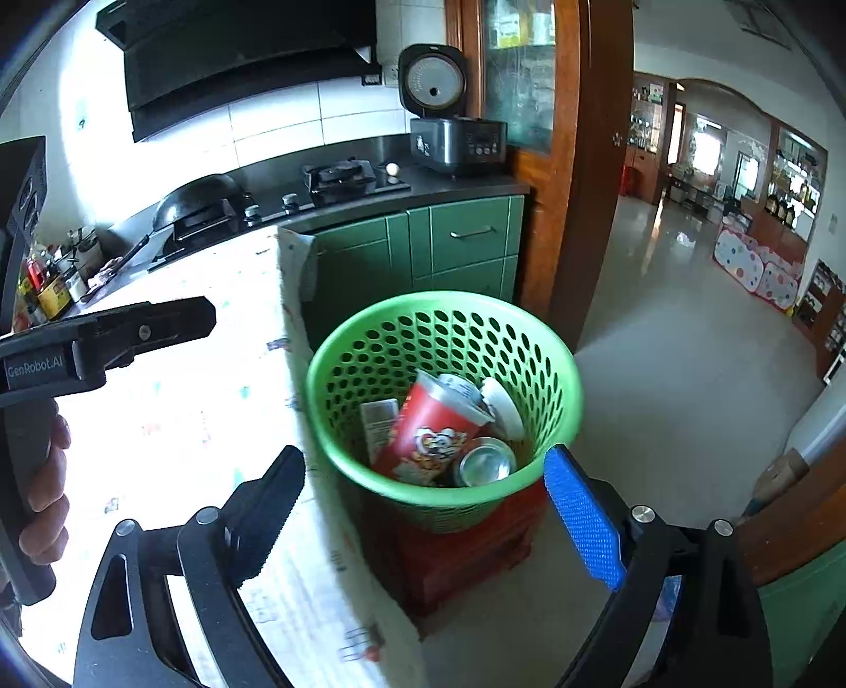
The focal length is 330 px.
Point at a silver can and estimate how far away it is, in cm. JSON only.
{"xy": [484, 463], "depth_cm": 30.5}
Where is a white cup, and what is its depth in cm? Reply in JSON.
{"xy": [503, 405], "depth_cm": 38.1}
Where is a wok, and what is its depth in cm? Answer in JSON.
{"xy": [201, 201], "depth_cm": 68.6}
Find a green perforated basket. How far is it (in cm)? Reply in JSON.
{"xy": [370, 344], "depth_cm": 39.5}
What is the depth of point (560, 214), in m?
0.84
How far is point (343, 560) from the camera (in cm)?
18.0
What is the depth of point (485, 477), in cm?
30.0
